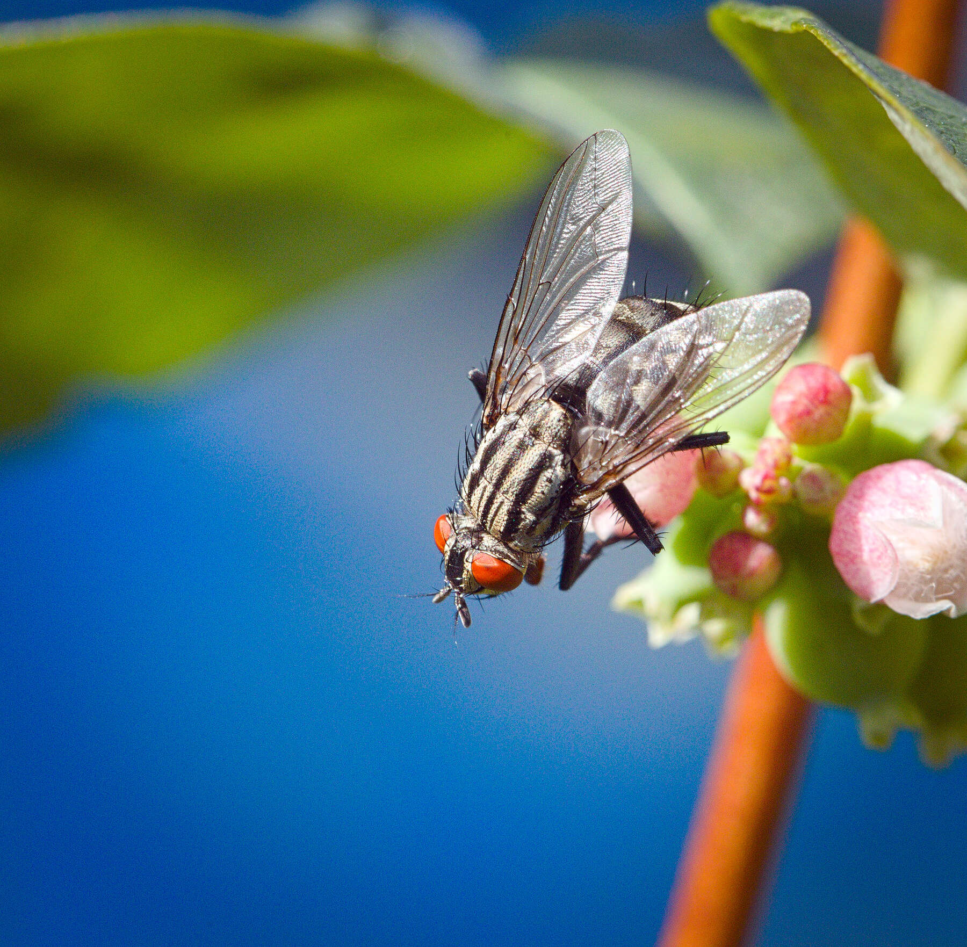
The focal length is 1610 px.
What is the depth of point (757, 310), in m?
0.036
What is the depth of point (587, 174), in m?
0.041
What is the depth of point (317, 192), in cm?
5.4
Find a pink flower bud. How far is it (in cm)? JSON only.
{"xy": [652, 494], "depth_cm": 3.7}
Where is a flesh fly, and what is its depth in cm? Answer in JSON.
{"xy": [592, 385], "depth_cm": 4.0}
